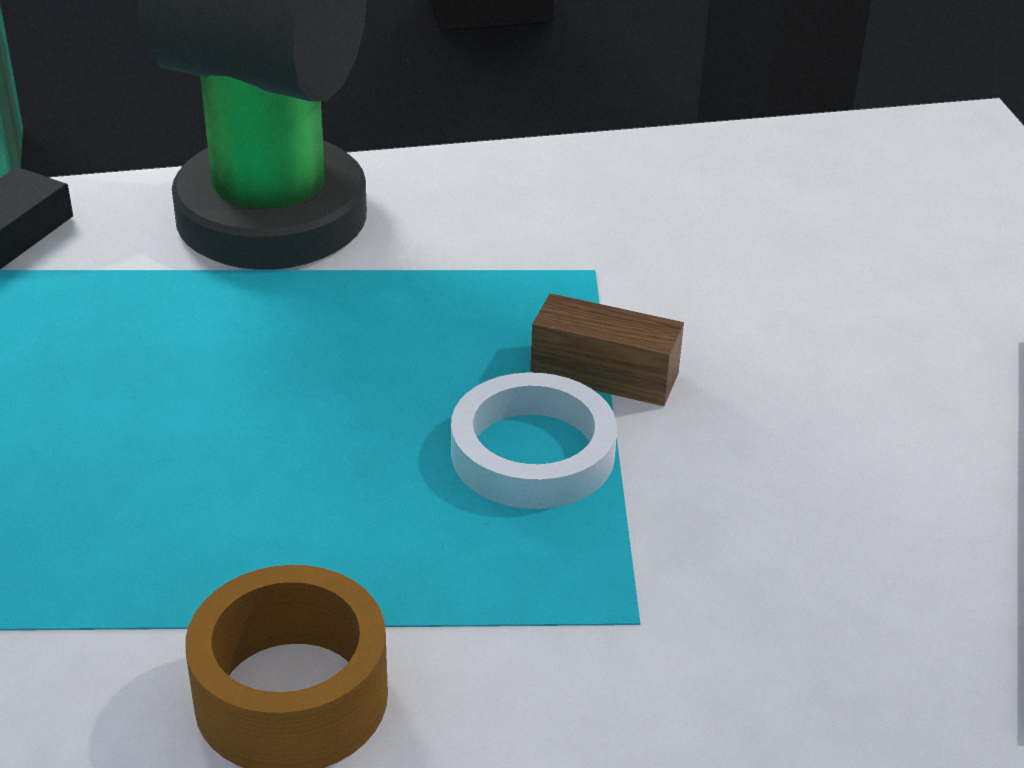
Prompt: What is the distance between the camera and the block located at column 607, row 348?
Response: 1.06 m

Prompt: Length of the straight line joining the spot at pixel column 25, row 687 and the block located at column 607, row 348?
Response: 0.41 m

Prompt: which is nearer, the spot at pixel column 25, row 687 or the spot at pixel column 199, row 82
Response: The spot at pixel column 25, row 687

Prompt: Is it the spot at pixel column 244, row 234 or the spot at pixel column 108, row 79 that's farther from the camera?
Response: The spot at pixel column 108, row 79

